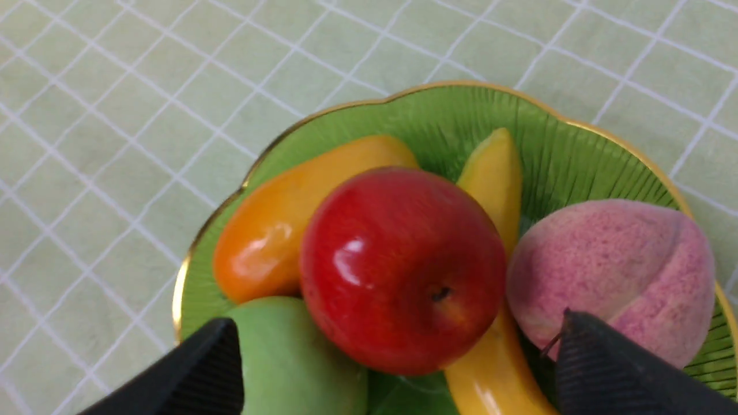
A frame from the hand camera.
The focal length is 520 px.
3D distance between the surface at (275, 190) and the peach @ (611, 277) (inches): 6.1
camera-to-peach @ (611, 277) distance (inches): 7.7
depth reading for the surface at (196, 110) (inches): 14.1
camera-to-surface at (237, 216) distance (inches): 10.3
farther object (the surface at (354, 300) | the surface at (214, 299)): surface at (214, 299)
